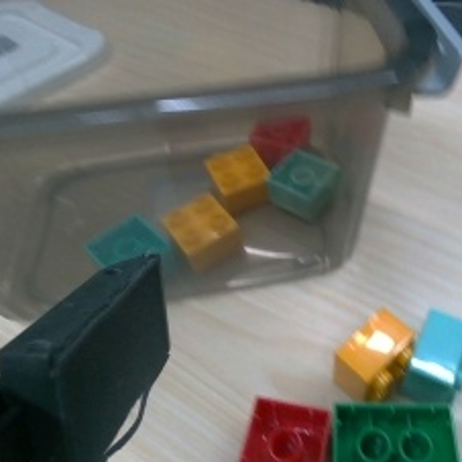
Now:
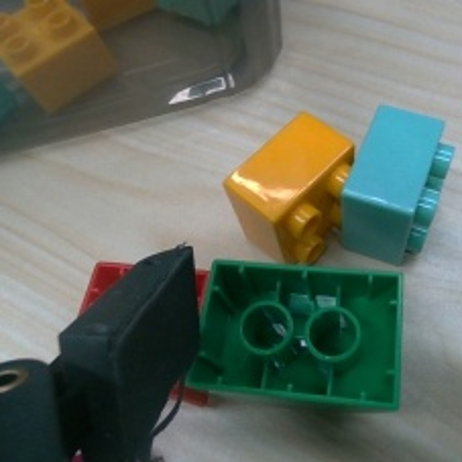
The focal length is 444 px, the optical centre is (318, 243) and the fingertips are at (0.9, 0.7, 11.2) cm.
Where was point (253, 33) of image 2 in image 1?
[339, 228]
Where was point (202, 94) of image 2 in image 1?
[303, 271]
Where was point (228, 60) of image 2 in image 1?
[320, 245]
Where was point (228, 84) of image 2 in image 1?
[323, 265]
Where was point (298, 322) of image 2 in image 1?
[393, 440]
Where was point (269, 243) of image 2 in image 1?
[357, 391]
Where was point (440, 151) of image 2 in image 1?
out of view
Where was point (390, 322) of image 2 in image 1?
[449, 437]
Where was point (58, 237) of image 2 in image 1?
[199, 365]
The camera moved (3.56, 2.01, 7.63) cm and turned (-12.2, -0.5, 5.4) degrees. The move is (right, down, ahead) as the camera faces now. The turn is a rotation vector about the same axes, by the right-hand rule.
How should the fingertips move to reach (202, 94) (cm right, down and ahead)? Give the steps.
Same point in image 1: (303, 271)
Lens distortion: small
Corrected for the turn = (303, 271) rotated by (12.2, 0.5, -5.4) degrees = (305, 177)
Shift in x = 305 - 202 = 103 px
Pixels from centre = 305 - 318 = -13 px
Depth = (focal length * move right - pixels from centre * move ahead) / shift = (444 * 3.56 - (-13) * 7.63) / 103 = (1580.64 - (-99.19)) / 103 = 1679.83 / 103 = 16.3 cm
Right of the camera = (x - centre x) * depth / focal length = (202 - 318) * 16.3 / 444 = -4.3 cm
Down from the camera = (y - centre y) * depth / focal length = (94 - 243) * 16.3 / 444 = -5.5 cm
From the fingertips = (right, down, depth) - fingertips = (-4.3, -5.5, 16.3) - (0.9, 0.7, 11.2) = (-5.2, -6.2, 5.1) cm
If I closed now, would that point be between the fingertips? no
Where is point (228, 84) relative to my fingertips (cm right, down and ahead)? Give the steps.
Same point in image 1: (323, 265)
Lens distortion: small
Corrected for the turn = (323, 265) rotated by (12.2, 0.5, -5.4) degrees = (325, 169)
Shift in x = 325 - 228 = 97 px
Pixels from centre = 325 - 318 = 7 px
Depth = (focal length * move right - pixels from centre * move ahead) / shift = (444 * 3.56 - 7 * 7.63) / 97 = (1580.64 - 53.41) / 97 = 1527.23 / 97 = 15.7 cm
Right of the camera = (x - centre x) * depth / focal length = (228 - 318) * 15.7 / 444 = -3.2 cm
Down from the camera = (y - centre y) * depth / focal length = (84 - 243) * 15.7 / 444 = -5.6 cm
From the fingertips = (right, down, depth) - fingertips = (-3.2, -5.6, 15.7) - (0.9, 0.7, 11.2) = (-4.1, -6.3, 4.5) cm
If I closed now, would that point be between the fingertips? no
